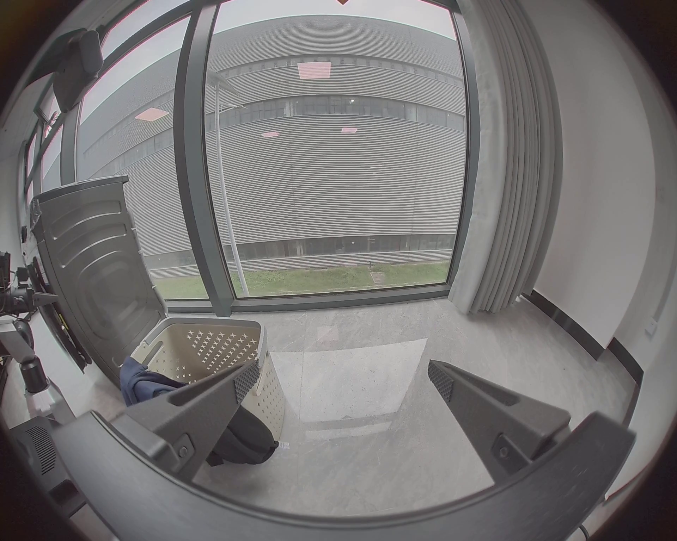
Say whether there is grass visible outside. Yes, a strip of green grass is visible outside.
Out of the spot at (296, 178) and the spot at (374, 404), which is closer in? spot at (374, 404)
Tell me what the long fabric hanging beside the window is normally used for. It is normally used to cover the window for privacy or to block light.
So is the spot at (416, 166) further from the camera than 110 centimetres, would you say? no
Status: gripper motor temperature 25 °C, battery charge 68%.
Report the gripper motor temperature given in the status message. The gripper motor temperature is 25 °C.
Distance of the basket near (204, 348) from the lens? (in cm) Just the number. 49.2
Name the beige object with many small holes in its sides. It is a plastic laundry basket.
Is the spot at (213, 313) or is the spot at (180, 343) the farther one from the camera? spot at (213, 313)
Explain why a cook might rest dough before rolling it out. Resting lets the gluten relax, so the dough rolls out more easily without springing back.
